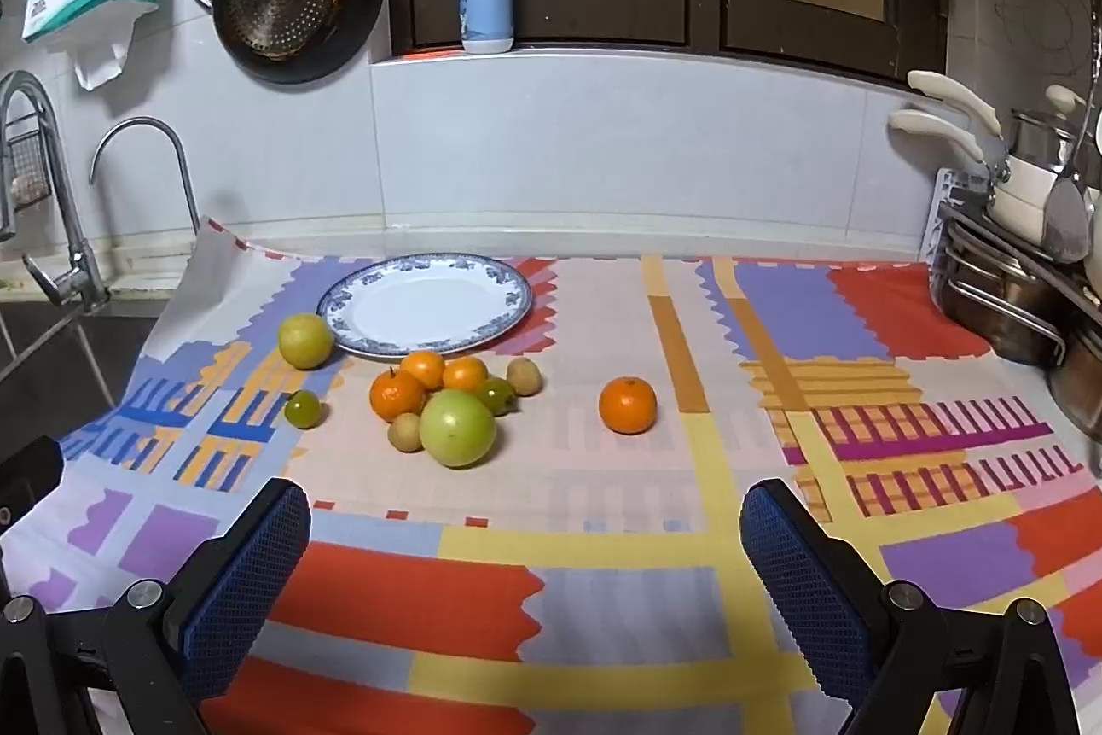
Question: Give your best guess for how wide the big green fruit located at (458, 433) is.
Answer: 0.050m

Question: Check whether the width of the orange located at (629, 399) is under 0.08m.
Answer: yes

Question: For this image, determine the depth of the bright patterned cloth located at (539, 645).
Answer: 0.223m

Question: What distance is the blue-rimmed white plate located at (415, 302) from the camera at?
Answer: 0.539m

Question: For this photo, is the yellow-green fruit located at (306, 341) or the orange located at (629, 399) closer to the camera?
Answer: the orange

